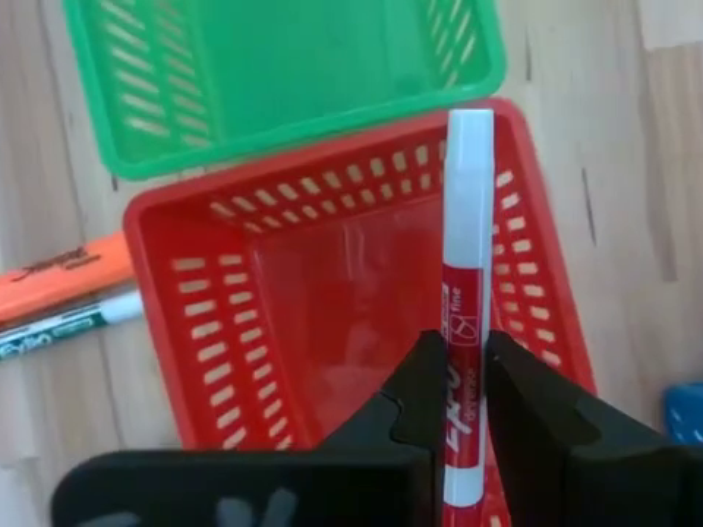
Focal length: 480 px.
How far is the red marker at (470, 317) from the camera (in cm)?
10.0
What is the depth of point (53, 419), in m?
0.19
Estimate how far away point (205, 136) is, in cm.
17.3
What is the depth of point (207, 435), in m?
0.13
